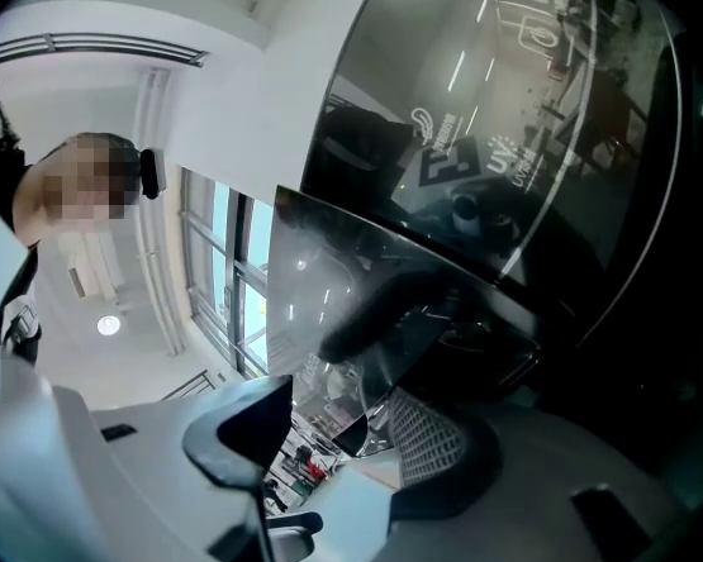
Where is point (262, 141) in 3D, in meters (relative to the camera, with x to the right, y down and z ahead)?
(-0.603, -0.982, 1.081)

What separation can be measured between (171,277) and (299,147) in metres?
3.907

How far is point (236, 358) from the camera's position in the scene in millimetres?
3020

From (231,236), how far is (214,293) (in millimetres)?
1575

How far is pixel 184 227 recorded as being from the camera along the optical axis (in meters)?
2.774

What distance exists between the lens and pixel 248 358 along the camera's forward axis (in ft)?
8.952

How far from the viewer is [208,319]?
11.067 feet

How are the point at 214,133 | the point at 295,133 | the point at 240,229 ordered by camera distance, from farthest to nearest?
the point at 240,229 > the point at 214,133 > the point at 295,133

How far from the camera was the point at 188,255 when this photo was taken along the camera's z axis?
3.012 meters

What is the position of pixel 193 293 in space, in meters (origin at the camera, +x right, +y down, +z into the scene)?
(-3.333, 0.238, 3.291)

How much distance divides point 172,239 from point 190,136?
2.118 metres

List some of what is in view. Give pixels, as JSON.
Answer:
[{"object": "detergent drawer", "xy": [316, 310]}]

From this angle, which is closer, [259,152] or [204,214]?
[259,152]

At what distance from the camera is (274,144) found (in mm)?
1053

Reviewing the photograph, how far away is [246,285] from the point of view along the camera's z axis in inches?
91.70

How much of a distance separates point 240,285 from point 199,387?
3.587 meters

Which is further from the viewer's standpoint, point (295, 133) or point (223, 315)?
point (223, 315)

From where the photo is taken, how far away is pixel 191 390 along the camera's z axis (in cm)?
331.2
